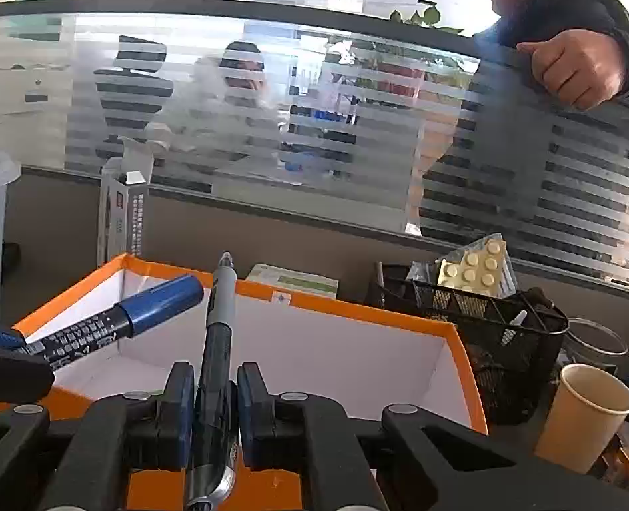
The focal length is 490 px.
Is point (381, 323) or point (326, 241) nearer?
point (381, 323)

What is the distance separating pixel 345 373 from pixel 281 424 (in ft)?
1.06

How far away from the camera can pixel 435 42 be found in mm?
463

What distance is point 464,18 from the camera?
429.4cm

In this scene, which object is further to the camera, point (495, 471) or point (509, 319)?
point (509, 319)

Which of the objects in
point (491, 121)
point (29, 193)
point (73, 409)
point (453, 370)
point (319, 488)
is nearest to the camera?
point (319, 488)

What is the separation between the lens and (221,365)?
12.6 cm

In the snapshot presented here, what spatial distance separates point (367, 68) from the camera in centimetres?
48.0

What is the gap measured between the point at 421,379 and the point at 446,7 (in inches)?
186.93

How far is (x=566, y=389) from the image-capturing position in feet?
1.16

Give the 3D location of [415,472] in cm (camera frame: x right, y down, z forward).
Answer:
(1.7, 3.4, 7.3)

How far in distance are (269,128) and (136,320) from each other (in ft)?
1.19

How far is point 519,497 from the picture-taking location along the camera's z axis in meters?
0.06

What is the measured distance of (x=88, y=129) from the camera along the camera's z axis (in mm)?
528

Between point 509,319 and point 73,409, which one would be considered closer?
point 73,409

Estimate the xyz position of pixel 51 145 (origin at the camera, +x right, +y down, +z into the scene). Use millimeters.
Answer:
(-316, -138, 539)

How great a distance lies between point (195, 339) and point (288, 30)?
1.045 ft

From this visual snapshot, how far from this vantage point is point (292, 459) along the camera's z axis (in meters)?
0.09

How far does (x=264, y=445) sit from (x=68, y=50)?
1.859 ft

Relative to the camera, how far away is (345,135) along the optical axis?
50.4cm

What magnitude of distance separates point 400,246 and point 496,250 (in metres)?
0.10

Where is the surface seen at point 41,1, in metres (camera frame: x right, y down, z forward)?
(-0.317, -0.316, 0.483)

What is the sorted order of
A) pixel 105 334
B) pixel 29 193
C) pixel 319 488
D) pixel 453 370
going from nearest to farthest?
pixel 319 488 → pixel 105 334 → pixel 453 370 → pixel 29 193
